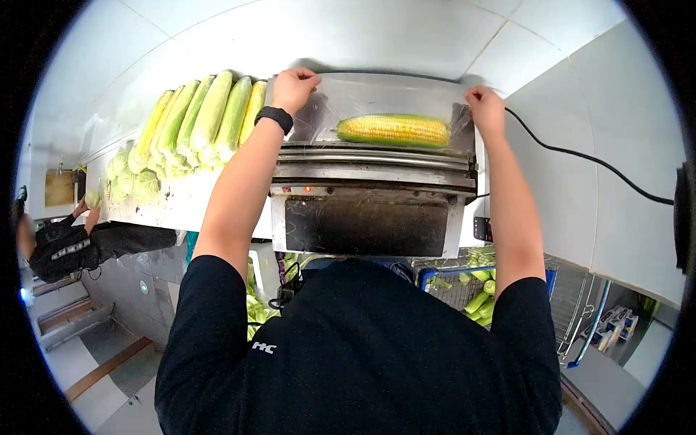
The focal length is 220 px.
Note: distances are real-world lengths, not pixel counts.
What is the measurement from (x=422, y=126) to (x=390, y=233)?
252 mm

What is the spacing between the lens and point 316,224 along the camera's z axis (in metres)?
0.514

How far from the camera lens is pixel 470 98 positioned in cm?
36.1

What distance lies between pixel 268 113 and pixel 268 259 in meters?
1.140

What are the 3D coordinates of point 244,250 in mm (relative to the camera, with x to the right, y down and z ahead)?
(-152, 45, 283)

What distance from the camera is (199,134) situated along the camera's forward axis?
359mm

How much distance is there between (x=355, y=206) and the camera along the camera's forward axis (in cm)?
50.8

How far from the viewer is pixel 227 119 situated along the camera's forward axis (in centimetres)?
39.8

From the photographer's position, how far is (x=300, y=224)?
0.513 metres

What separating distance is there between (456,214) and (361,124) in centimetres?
31.2

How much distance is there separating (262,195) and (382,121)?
0.827 feet

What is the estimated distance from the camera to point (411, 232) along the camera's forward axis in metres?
0.514

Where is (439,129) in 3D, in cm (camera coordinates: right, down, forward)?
(16.8, -17.0, 38.1)

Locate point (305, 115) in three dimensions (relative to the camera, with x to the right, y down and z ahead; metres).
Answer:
(-0.108, -0.237, 0.468)

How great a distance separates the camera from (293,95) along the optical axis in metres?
0.333

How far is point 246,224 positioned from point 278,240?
25.8 cm

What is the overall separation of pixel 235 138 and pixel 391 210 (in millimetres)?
395

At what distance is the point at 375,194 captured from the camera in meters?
0.504
